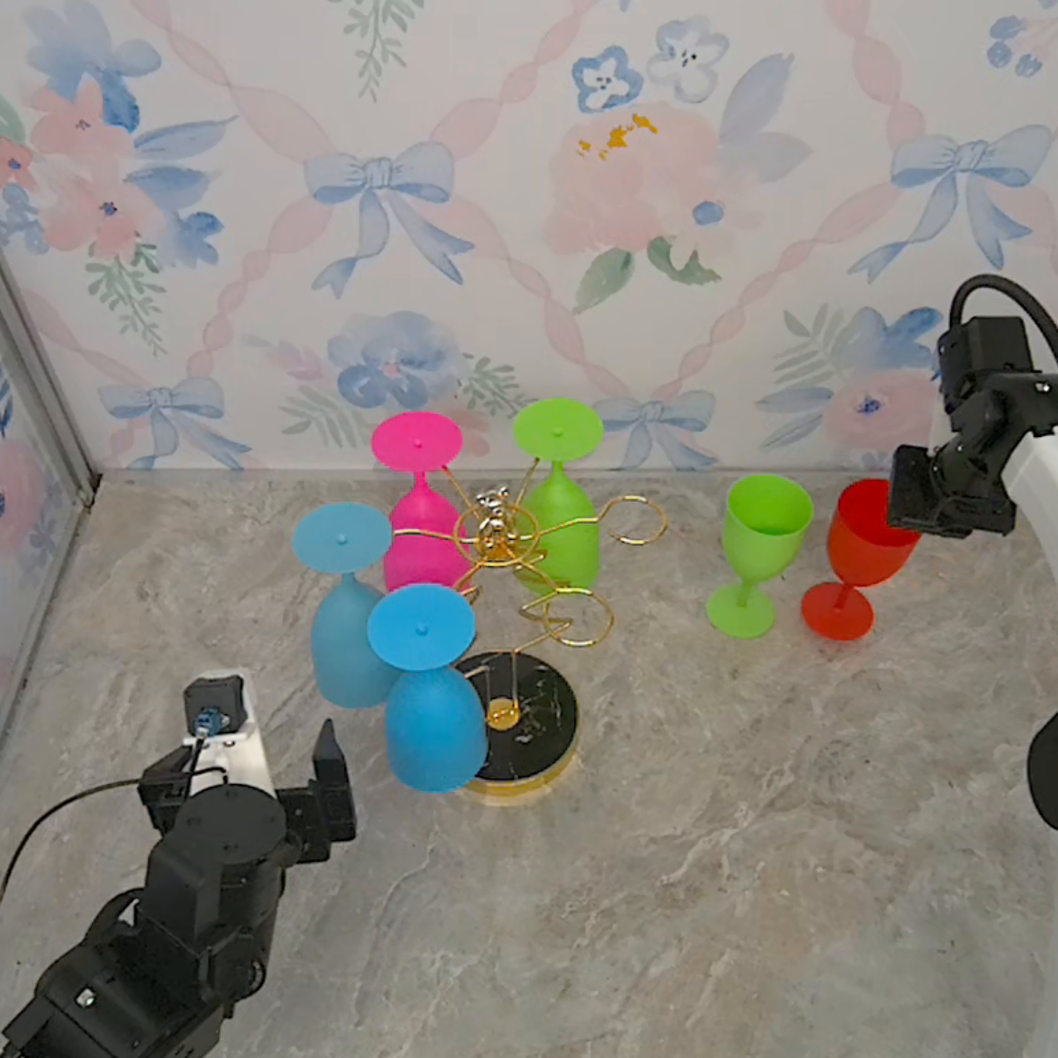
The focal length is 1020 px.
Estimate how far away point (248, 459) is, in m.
1.26
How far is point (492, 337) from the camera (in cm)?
112.7
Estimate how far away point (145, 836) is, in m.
0.94
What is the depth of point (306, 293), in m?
1.07
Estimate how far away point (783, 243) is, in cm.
103.3
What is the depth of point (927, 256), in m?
1.05
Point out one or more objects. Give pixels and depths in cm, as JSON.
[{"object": "teal blue wine glass", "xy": [346, 540], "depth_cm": 77.3}, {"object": "pink wine glass", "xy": [428, 542], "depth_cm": 77.5}]
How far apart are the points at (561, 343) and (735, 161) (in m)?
0.26
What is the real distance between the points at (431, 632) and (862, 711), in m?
0.53
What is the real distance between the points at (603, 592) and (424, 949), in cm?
43.1
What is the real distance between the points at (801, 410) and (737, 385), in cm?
9.1
